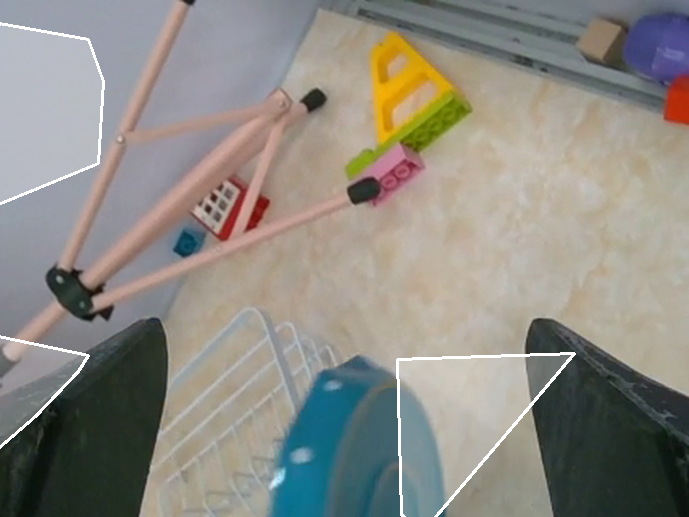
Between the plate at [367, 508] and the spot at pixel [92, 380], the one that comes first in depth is the spot at pixel [92, 380].
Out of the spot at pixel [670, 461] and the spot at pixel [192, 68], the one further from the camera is the spot at pixel [192, 68].
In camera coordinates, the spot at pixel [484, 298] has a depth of 56.7 cm.
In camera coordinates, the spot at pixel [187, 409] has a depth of 78.6 cm.
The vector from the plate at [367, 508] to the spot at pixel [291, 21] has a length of 62.2 cm.
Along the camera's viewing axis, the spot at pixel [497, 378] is 54.3 cm out.
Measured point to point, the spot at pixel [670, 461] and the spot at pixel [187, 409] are 74.9 cm apart.
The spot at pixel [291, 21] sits 81.5 cm from the camera.
